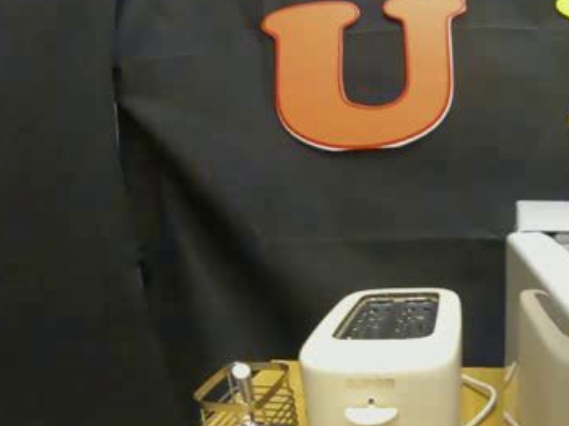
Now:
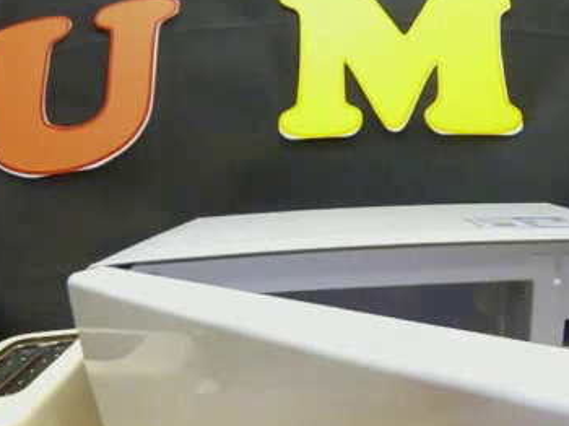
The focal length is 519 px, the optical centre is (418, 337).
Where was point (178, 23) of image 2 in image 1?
[466, 20]
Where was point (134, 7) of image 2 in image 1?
[421, 1]
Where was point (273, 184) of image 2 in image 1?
[562, 176]
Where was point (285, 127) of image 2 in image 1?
out of view
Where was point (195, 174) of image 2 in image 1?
[488, 162]
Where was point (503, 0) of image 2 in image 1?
out of view
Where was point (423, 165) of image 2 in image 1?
out of view
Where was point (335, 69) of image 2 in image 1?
out of view
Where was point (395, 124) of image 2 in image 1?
out of view
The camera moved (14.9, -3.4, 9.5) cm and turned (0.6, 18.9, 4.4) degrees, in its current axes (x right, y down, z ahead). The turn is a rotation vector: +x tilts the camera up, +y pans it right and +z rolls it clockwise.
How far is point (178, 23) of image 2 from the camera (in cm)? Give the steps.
Same point in image 1: (466, 20)
Lens distortion: too large to triangulate
Estimated depth ≈ 52.3 cm
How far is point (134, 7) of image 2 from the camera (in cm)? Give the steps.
Same point in image 1: (421, 1)
Lens distortion: too large to triangulate
Estimated depth ≈ 49.4 cm
